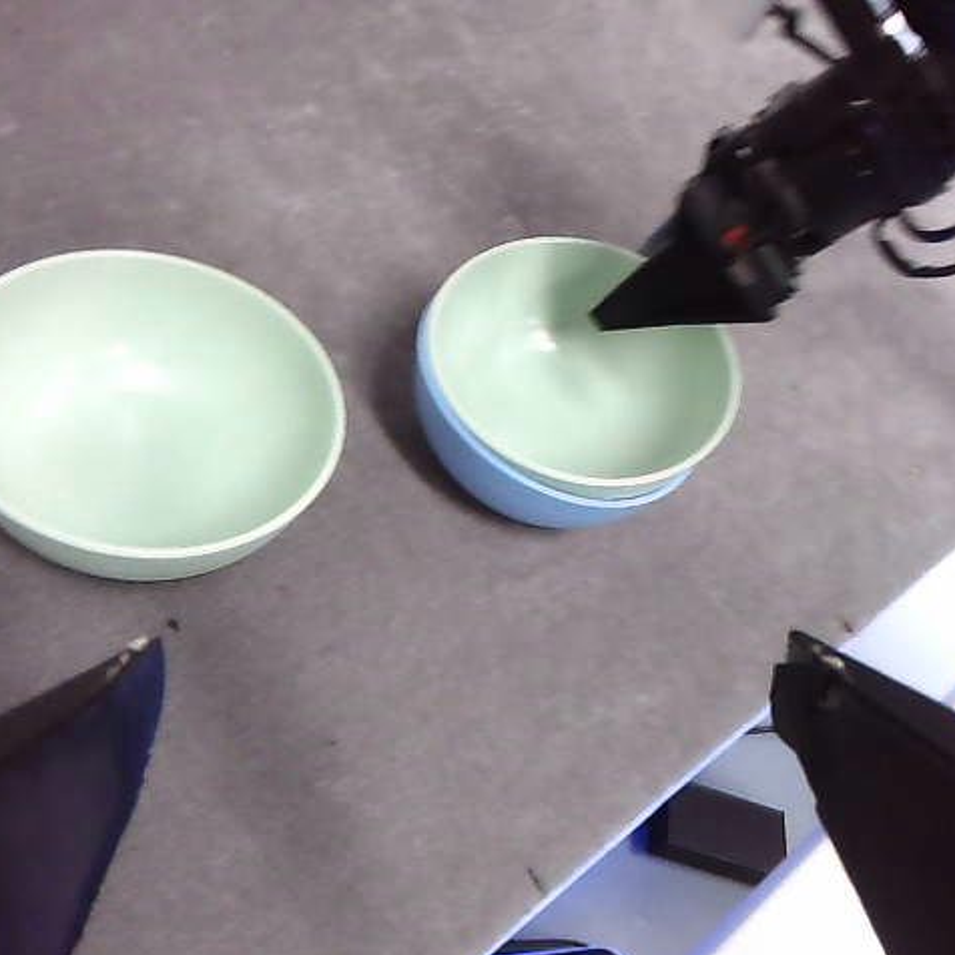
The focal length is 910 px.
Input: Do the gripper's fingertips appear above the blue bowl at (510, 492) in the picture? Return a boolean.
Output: false
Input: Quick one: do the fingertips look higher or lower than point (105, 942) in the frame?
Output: higher
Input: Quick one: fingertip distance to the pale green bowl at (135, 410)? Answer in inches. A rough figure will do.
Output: 11 in
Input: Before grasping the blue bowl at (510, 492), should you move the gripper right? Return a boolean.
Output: true
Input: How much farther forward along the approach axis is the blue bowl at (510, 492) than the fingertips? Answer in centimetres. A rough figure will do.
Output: 24 cm
